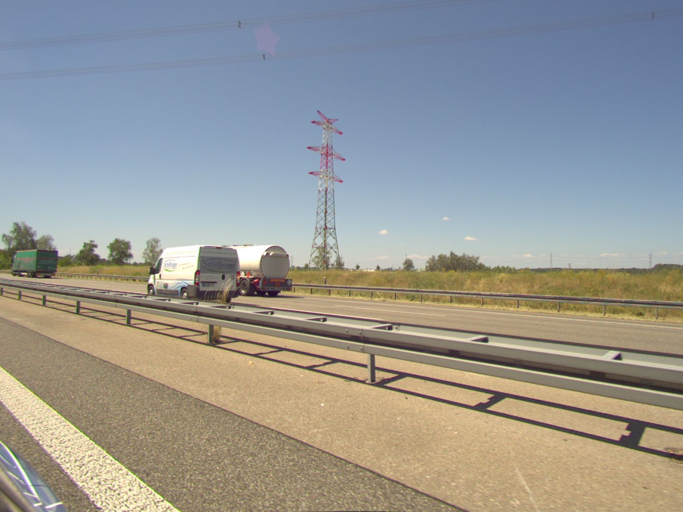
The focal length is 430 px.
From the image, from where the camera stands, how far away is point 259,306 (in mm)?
17006

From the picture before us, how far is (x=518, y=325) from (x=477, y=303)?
41.5ft

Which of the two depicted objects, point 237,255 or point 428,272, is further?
point 428,272

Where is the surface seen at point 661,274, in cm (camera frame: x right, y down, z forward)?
(1718, 97, 2216)

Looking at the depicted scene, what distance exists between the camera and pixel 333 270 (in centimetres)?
3874

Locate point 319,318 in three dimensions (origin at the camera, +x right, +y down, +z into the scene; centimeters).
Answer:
(-66, 189, 1335)

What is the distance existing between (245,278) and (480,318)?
28.1ft

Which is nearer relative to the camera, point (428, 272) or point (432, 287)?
point (432, 287)

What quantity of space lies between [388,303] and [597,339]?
14897 mm

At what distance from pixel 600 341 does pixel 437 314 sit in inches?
290

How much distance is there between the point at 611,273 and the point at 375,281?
15.8m

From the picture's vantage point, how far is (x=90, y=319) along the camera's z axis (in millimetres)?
11716

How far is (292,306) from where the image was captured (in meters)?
18.9

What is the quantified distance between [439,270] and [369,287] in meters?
5.35

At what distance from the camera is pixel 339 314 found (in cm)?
1521

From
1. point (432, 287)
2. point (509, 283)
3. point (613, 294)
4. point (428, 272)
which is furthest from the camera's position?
point (428, 272)

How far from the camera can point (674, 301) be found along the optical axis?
56.2ft

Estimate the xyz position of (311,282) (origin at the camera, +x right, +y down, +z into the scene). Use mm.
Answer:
(-1847, 1588, 26450)

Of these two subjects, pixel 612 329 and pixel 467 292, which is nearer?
pixel 612 329

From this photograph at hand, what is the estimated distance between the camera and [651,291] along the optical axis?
20.7 meters

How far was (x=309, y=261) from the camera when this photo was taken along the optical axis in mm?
26656

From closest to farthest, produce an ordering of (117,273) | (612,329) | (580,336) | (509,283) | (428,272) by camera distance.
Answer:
(580,336) → (612,329) → (509,283) → (428,272) → (117,273)

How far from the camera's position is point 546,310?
20354mm
